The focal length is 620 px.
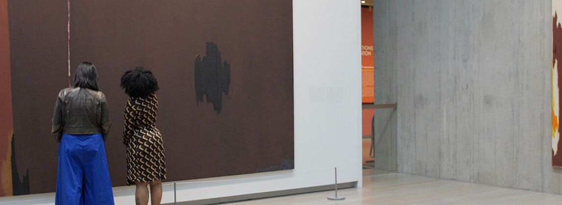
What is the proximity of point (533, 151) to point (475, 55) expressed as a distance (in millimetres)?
1494

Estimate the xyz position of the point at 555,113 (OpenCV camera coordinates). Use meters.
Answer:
(3.27, 0.13, 7.47)

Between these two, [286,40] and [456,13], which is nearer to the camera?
[286,40]

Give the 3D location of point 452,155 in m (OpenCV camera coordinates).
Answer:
(2.43, 0.75, 8.87)

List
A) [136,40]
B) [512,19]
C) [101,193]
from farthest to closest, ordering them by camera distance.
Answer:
[512,19] → [136,40] → [101,193]

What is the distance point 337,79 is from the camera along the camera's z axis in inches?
308

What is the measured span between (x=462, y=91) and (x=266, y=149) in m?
3.13

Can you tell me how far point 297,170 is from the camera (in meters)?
7.55

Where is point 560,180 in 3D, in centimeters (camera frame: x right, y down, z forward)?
(333, 92, 750)

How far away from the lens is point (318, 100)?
768 centimetres

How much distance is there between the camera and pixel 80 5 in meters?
6.08

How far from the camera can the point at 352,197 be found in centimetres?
741

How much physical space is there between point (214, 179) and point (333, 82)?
6.45 ft

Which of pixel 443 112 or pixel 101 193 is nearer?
pixel 101 193

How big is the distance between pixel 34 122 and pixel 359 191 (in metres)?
3.97

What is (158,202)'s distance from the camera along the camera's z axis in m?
5.71

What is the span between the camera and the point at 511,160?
807 centimetres

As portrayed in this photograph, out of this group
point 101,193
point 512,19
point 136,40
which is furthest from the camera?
point 512,19

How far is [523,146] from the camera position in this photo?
7919 millimetres

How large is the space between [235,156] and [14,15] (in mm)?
2777

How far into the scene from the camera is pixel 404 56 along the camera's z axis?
9541mm

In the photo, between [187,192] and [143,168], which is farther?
[187,192]

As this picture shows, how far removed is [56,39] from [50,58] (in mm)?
198
